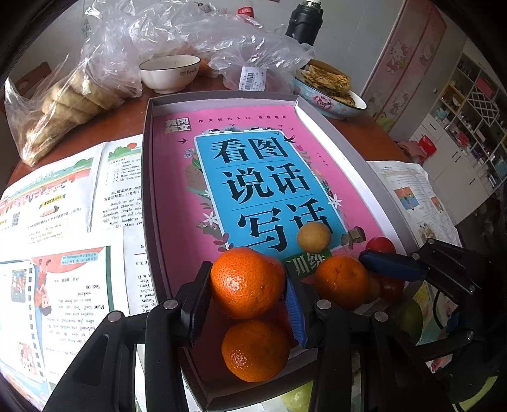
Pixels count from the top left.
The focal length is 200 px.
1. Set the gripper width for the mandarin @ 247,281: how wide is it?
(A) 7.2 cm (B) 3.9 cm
B
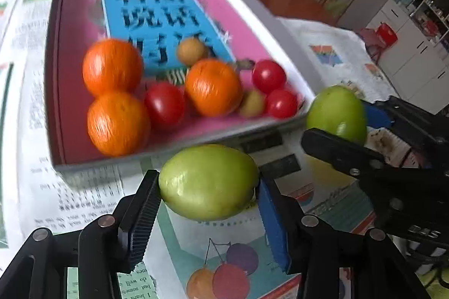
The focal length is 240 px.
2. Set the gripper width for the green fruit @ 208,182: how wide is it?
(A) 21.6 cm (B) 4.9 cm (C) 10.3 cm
B
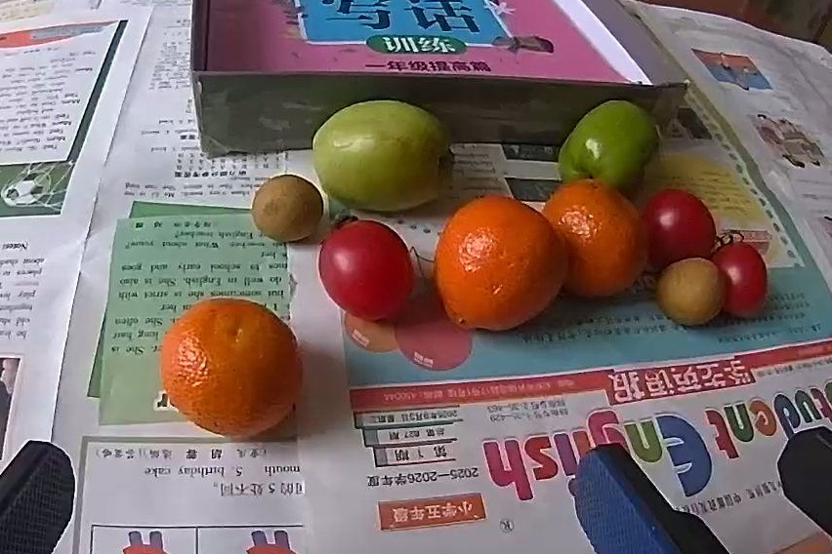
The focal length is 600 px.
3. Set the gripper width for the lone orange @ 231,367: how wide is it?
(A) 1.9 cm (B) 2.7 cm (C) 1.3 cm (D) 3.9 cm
D
